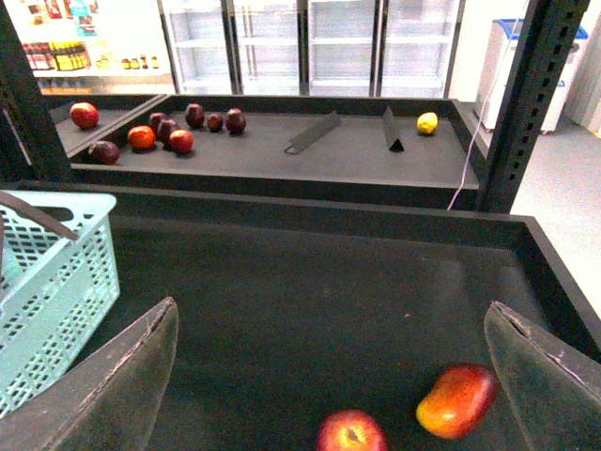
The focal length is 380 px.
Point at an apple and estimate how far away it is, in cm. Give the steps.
Pixel: (349, 429)
Edge pixels: (319, 430), (381, 430)
Apparent size = 381 - 319 = 62 px
Actual size: about 6.9 cm
Depth = focal length * actual size / apparent size = 380 * 6.9 / 62 = 42.3 cm
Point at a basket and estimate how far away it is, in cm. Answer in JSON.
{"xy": [59, 286], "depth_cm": 48.0}
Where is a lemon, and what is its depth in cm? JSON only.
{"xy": [428, 119], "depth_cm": 129.0}
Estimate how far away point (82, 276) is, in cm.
52.9
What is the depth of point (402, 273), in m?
0.709
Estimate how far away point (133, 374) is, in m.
0.076
